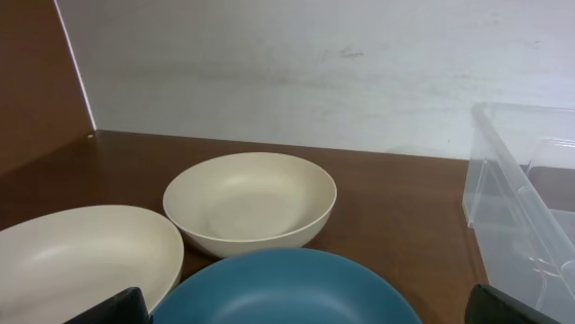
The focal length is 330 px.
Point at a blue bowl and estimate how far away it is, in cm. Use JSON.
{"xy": [283, 309], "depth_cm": 29.3}
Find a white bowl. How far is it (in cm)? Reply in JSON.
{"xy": [250, 202], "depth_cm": 45.6}
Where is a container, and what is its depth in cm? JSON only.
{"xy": [569, 195], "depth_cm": 45.0}
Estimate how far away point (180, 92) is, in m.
0.625
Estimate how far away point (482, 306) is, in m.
0.088
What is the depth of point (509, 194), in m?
0.266
